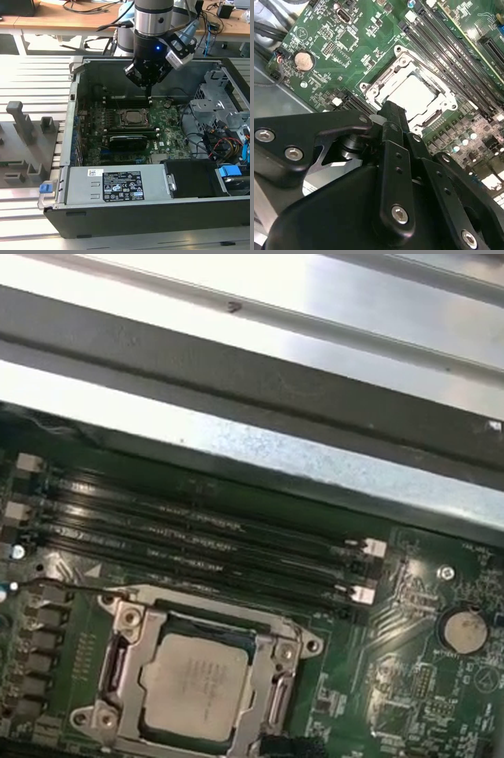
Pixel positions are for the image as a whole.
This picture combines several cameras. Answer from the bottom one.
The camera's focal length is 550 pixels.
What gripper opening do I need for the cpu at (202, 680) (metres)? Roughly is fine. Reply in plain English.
A grasp on the cpu at (202, 680) requires a jaw opening of about 0.04 metres.

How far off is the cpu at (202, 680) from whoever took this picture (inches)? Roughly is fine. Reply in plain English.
From the viewpoint of this photo, the cpu at (202, 680) is 9 inches away.

